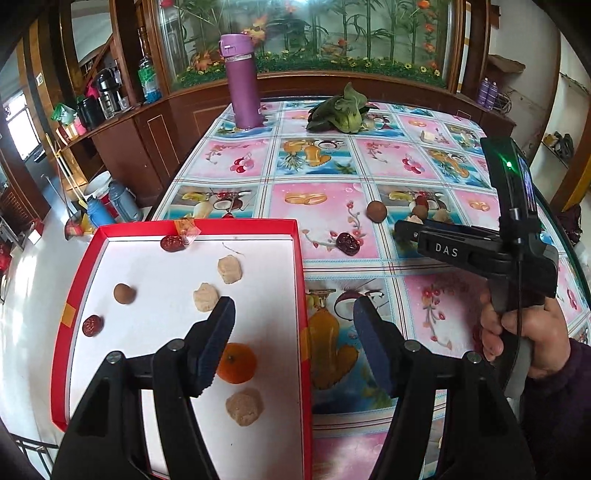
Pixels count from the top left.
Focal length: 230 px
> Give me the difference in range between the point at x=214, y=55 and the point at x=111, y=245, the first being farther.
That's about 653 mm.
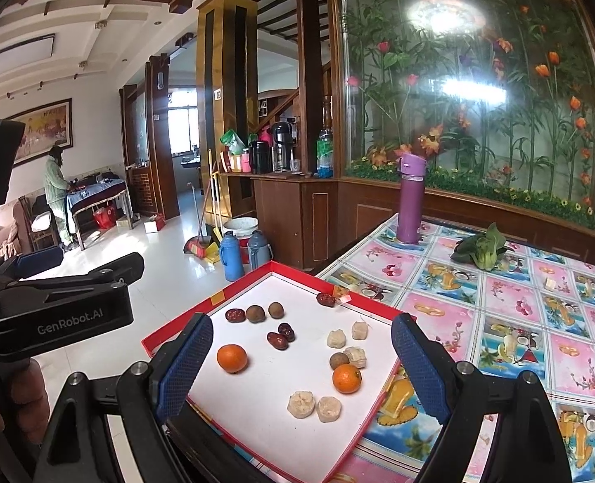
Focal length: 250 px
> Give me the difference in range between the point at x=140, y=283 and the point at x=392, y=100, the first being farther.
That's about 537 mm.
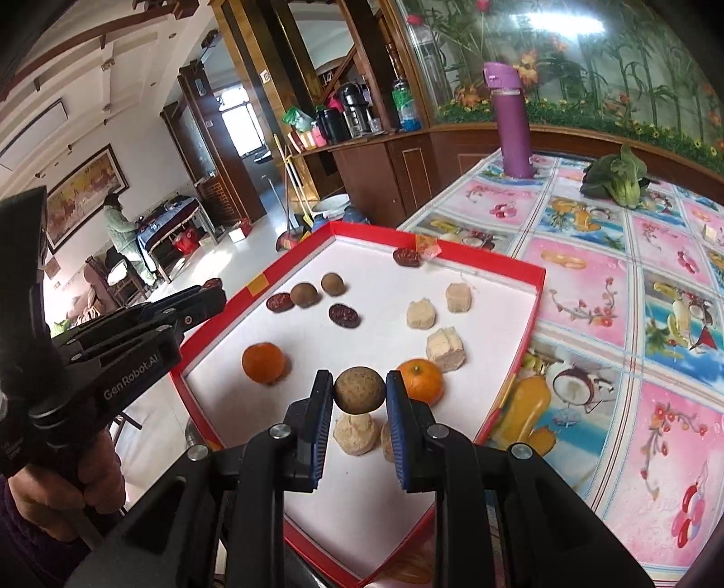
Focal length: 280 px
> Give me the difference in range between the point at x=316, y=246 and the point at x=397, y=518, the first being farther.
That's about 221 mm.
